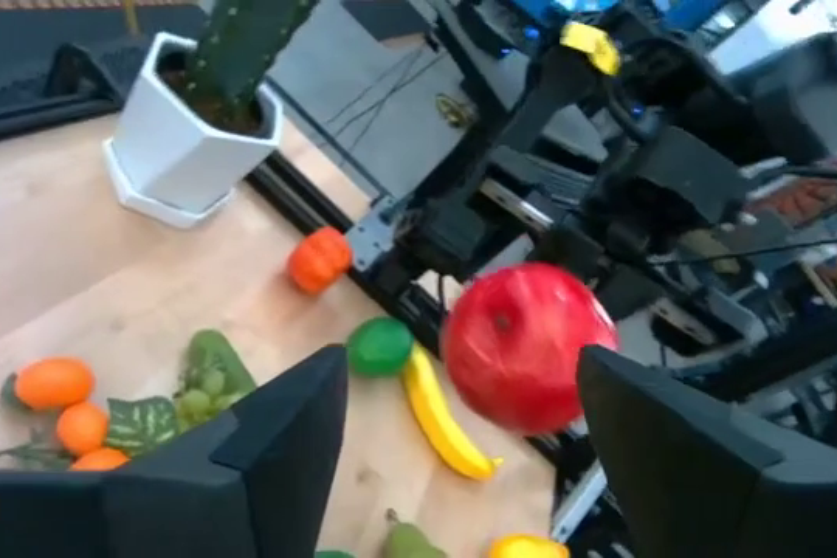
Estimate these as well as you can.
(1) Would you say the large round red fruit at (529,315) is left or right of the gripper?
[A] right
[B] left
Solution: A
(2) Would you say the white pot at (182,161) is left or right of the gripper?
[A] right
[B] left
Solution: B
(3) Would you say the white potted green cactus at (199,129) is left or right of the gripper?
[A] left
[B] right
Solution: A
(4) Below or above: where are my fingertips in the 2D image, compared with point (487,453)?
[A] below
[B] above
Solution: B
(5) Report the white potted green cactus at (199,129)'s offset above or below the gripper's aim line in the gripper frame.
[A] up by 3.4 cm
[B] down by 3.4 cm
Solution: A
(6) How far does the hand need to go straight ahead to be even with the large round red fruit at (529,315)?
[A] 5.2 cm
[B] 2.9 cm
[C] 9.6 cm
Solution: C
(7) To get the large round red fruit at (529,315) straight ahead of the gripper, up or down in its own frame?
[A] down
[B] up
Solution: A
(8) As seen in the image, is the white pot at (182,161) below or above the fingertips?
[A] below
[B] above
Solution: B
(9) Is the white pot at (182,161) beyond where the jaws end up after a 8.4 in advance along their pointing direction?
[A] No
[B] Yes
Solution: B
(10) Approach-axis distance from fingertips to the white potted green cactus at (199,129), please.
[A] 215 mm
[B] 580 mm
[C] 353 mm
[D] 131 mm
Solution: C
